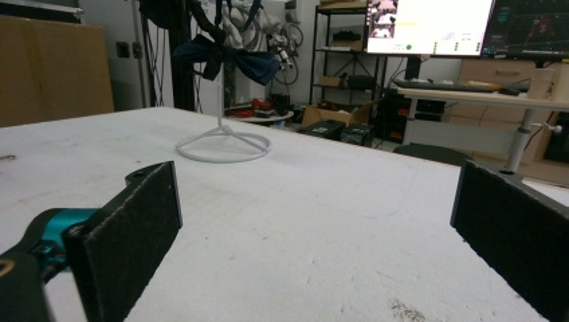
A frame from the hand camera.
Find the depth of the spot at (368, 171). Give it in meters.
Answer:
About 0.366 meters from the camera.
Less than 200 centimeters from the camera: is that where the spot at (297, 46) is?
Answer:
No
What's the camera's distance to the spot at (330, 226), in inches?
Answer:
About 9.6 inches from the camera.
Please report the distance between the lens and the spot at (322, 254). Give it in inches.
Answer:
The camera is 8.3 inches from the spot at (322, 254).
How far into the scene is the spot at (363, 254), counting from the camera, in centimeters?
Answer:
I'd estimate 21.1 centimeters.
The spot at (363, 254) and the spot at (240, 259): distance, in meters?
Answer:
approx 0.088 meters
